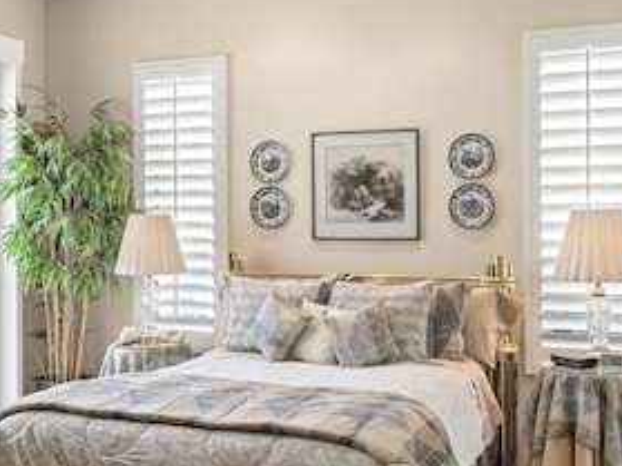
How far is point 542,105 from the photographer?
4682 millimetres

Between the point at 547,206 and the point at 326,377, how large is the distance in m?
1.63

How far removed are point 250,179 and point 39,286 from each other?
1.52 meters

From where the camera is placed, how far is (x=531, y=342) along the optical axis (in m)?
4.70

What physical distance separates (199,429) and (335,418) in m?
0.47

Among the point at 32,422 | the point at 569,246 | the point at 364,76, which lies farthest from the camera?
the point at 364,76

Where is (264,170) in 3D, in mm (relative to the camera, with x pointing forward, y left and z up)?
(5334, 286, 382)

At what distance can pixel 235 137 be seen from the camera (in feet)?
17.8

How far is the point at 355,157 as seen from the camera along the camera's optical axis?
5.10m

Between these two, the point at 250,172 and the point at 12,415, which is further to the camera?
the point at 250,172

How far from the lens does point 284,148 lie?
529 cm

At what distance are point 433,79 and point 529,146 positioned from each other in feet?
2.20

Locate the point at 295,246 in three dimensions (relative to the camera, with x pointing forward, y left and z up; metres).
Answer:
(5.27, 0.09, -0.08)

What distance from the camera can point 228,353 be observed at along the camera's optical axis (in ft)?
15.1

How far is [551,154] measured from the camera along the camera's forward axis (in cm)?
466

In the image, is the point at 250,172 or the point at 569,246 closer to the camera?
the point at 569,246

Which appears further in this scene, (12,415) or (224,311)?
(224,311)

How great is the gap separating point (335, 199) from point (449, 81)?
94 centimetres

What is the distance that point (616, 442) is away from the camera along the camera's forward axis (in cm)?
395

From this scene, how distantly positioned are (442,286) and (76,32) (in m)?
3.07

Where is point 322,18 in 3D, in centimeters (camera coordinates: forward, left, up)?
(518, -7, 127)

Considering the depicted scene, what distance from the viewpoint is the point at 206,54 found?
5.48m

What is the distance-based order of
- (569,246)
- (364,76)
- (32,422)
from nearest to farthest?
(32,422) < (569,246) < (364,76)
